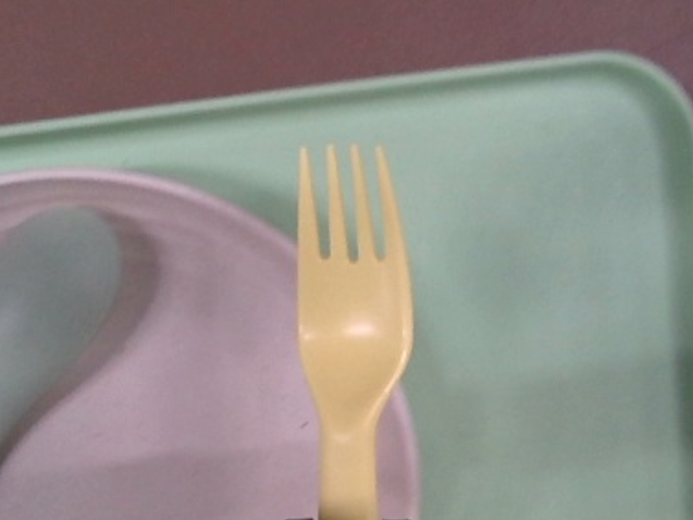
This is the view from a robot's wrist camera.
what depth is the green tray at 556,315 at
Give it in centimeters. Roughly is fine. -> 24 cm
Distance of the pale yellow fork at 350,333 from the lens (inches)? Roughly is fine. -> 6 in
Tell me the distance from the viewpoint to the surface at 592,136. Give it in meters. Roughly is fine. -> 0.23 m
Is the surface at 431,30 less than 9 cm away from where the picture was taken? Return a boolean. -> False
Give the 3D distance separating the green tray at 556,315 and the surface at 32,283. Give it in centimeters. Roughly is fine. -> 17 cm
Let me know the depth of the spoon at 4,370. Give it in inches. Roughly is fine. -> 9 in
